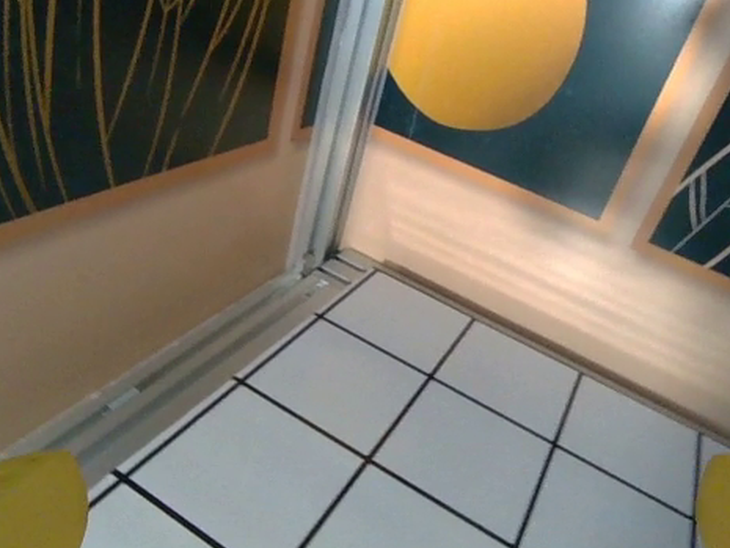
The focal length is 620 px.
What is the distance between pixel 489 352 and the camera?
0.509 metres

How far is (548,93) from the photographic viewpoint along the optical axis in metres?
0.485

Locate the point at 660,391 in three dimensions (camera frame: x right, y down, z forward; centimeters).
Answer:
(25.3, 10.1, 52.5)

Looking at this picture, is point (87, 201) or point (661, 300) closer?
point (87, 201)

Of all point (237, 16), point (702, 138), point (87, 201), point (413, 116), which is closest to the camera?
point (87, 201)

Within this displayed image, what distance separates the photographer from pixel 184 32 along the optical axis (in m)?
0.366

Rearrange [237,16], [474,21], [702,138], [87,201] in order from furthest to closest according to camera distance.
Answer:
[474,21] → [702,138] → [237,16] → [87,201]

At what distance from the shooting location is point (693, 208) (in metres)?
0.466

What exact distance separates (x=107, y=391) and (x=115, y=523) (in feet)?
0.382

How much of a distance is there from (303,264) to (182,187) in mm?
194

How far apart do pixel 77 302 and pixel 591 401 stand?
377mm

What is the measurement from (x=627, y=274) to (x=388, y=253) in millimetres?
220

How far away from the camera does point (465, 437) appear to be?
1.387ft

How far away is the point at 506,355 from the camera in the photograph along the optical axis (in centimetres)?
51.1

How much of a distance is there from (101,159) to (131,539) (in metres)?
0.203

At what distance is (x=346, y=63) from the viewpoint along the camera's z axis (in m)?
0.519

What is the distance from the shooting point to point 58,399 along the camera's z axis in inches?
15.44

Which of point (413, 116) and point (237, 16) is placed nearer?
point (237, 16)

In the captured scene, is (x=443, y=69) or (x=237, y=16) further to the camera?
(x=443, y=69)

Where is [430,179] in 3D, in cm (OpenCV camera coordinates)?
(6.0, -8.6, 56.1)

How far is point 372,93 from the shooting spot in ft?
1.783

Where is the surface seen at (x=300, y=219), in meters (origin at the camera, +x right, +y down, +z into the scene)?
(-0.061, -0.053, 0.593)

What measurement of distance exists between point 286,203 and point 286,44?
0.492 ft
